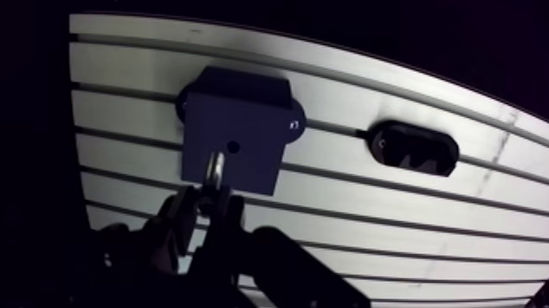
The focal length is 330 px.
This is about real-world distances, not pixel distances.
distance the spot at pixel (358, 258) and the spot at pixel (209, 184)
A rough figure will do. Reply in plain English.
Answer:
Looks like 0.28 metres.
Would the spot at pixel (209, 184) be farther from the viewpoint than the spot at pixel (487, 31)?
Answer:
No
The spot at pixel (508, 275) — depth? A rough figure will do. Reply in plain English.
Answer:
It's 0.43 metres away.
